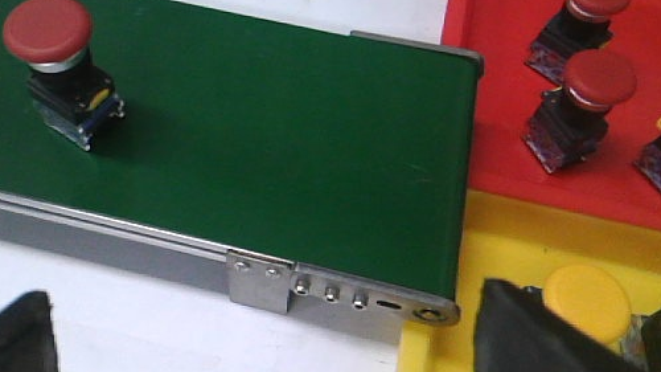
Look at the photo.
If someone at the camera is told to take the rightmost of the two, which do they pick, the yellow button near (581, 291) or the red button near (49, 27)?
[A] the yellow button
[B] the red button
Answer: [A] the yellow button
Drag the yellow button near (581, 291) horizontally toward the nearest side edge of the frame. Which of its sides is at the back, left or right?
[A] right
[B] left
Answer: [B] left
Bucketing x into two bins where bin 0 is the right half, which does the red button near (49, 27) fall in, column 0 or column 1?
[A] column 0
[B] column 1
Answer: [B] column 1
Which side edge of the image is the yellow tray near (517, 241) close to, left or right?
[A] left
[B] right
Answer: [B] right
